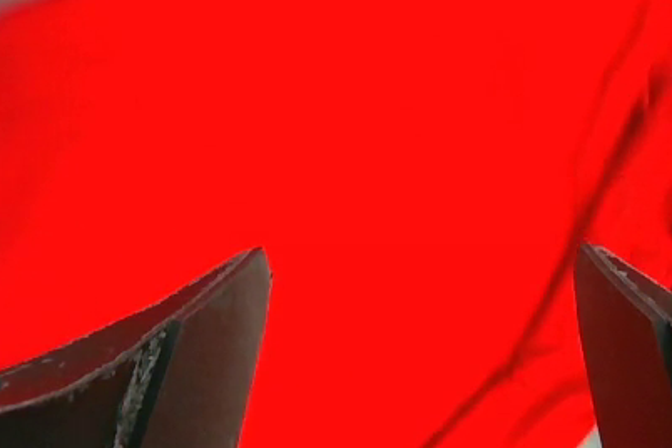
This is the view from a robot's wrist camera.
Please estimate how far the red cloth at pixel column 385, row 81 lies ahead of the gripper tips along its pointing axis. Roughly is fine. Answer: 5 inches
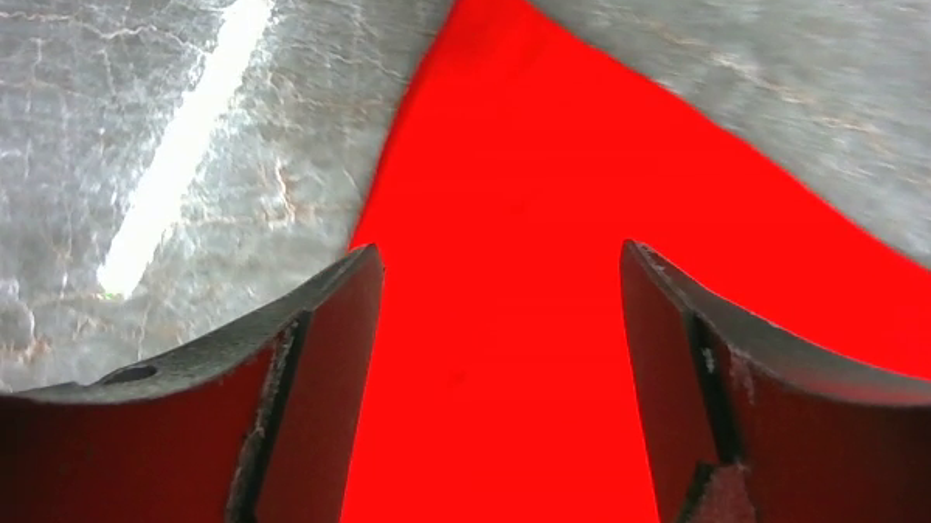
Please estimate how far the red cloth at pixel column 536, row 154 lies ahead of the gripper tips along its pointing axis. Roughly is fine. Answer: 2 inches
